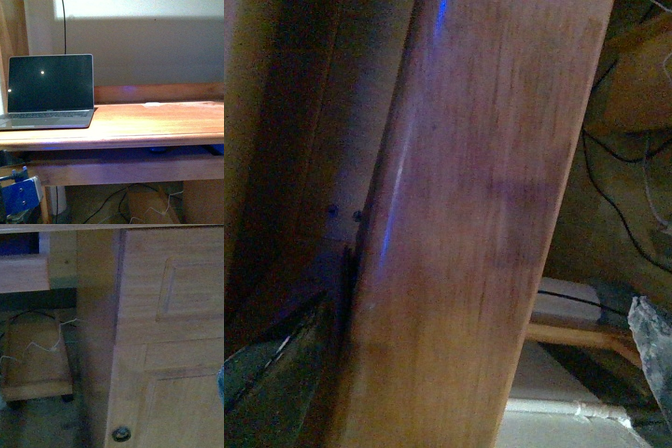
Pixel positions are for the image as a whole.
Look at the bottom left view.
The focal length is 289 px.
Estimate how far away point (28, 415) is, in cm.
106.4
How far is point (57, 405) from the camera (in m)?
1.102
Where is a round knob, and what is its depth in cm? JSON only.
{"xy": [120, 434], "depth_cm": 61.5}
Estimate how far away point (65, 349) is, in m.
1.230
